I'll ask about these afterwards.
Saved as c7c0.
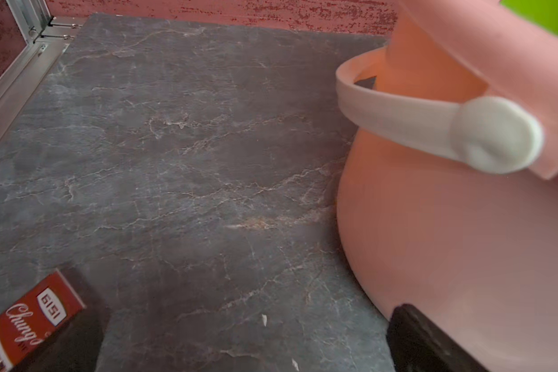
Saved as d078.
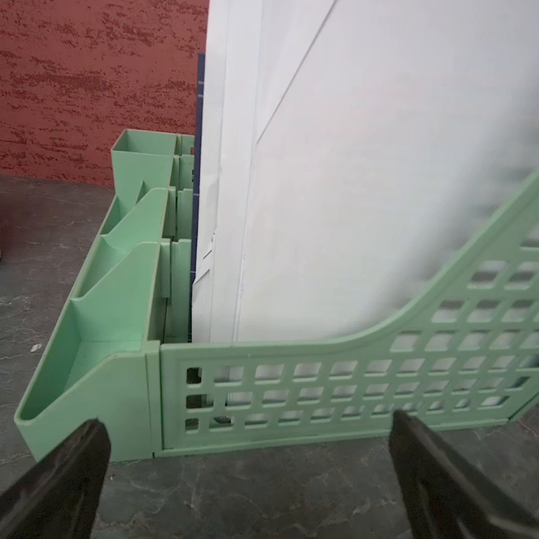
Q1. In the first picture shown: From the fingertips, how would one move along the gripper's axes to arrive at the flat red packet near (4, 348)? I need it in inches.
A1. It's 5.1 inches to the left, 2.9 inches down and 1.5 inches forward.

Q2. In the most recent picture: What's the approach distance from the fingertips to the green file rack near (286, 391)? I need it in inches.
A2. The green file rack near (286, 391) is 2.3 inches ahead.

